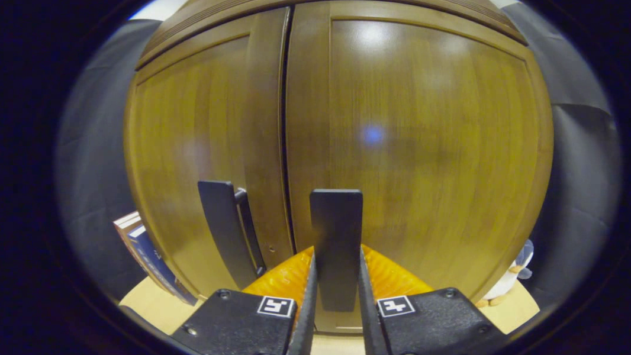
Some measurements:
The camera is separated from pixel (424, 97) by 0.116 m.
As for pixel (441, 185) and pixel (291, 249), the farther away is pixel (291, 249).
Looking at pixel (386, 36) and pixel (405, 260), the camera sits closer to pixel (386, 36).
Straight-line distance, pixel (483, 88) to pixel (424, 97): 0.068 m.
